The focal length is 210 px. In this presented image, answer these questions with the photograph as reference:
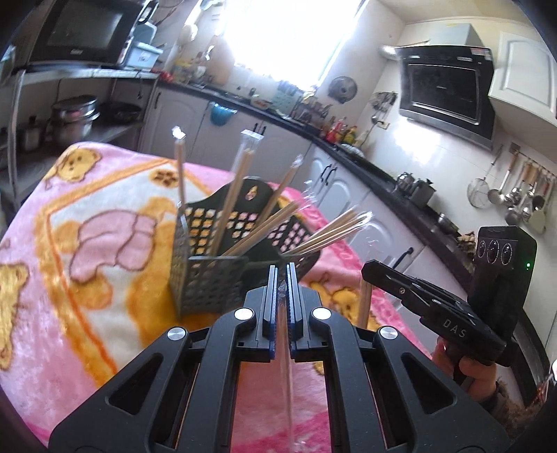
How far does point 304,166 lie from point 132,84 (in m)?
1.48

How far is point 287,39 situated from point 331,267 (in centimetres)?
220.7

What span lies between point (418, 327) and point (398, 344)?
0.68 metres

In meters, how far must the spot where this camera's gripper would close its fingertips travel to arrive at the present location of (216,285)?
0.12

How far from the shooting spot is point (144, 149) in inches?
52.59

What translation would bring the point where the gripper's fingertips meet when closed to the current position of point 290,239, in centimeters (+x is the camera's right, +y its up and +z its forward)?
(1.9, 0.8, 19.2)

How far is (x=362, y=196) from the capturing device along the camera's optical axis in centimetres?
93.5

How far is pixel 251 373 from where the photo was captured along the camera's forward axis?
0.21 metres

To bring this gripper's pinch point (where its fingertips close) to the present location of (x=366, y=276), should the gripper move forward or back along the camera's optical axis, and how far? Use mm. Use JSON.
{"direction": "forward", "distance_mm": 38}

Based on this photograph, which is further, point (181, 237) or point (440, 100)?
point (440, 100)

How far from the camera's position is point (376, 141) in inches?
66.42

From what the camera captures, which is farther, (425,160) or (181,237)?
(425,160)

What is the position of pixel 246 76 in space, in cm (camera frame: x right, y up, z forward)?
(-29.7, 135.9, 165.2)

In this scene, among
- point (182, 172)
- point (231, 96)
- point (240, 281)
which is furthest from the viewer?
point (231, 96)

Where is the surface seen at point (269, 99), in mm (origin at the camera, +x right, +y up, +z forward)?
(-84, 1152, 1786)

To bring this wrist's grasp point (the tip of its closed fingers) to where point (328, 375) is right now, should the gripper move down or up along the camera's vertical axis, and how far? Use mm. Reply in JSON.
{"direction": "down", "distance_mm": 18}

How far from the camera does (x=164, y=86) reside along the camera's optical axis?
3.657ft

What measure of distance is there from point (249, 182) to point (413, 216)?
24.69 inches

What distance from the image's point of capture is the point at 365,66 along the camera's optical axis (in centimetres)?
168.1

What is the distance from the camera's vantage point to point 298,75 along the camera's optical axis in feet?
5.84

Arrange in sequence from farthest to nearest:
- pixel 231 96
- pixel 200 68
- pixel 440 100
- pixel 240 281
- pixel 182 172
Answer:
pixel 231 96 → pixel 200 68 → pixel 440 100 → pixel 240 281 → pixel 182 172

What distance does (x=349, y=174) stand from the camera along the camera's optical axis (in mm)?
1065

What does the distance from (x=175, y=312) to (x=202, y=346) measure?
0.657ft

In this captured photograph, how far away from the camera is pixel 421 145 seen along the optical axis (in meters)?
1.22

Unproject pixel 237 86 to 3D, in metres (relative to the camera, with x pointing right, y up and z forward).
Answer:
(-0.381, 1.258, 1.690)

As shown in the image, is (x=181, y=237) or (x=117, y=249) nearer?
(x=181, y=237)

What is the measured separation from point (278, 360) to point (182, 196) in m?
0.23
